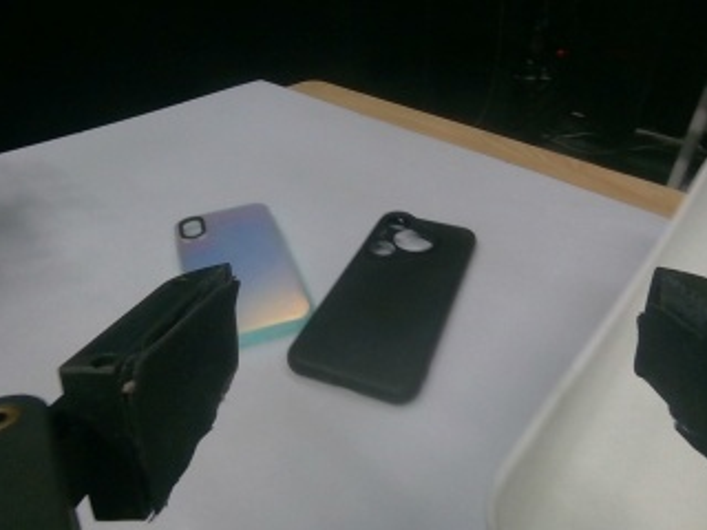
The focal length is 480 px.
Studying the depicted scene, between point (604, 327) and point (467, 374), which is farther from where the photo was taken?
point (467, 374)

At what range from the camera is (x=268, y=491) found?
0.717 ft

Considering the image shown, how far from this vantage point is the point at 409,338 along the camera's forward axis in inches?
10.80

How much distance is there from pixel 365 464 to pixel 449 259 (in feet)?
0.509

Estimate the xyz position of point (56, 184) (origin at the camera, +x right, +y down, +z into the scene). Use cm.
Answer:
(-27.4, -7.5, 46.2)

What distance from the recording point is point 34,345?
29.8cm

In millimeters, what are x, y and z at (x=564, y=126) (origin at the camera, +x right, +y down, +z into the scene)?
(935, -611, 2056)

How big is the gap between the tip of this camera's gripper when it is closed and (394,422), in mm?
150

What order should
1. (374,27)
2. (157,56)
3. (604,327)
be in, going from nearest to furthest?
1. (604,327)
2. (157,56)
3. (374,27)

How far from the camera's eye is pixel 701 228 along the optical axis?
268 millimetres

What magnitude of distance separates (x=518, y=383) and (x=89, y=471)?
231 mm

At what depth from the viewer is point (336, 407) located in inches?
9.91

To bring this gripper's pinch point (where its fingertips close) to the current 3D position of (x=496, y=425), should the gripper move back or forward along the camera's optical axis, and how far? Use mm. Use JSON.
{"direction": "forward", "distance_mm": 126}

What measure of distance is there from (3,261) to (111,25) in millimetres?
1093

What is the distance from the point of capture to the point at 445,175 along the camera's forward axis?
1.472ft

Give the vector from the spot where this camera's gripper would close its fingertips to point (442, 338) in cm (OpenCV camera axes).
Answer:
(3.7, 3.8, 17.4)

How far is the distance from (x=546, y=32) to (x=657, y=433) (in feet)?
6.587

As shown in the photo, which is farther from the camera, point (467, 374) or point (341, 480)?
point (467, 374)

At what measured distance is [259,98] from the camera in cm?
63.3

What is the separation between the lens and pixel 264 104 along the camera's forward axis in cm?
61.3

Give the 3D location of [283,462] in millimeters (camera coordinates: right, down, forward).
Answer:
(-32, 93, 229)

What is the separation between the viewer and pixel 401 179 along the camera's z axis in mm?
443

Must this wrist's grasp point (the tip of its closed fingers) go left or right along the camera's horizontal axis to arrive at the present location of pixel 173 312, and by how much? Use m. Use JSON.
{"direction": "left", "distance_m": 0.044}

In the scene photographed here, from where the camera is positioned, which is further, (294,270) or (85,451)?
(294,270)

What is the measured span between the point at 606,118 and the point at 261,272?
5.949ft

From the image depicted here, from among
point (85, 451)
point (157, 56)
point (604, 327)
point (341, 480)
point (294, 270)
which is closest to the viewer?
point (85, 451)

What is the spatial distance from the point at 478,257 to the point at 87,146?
43.3 cm
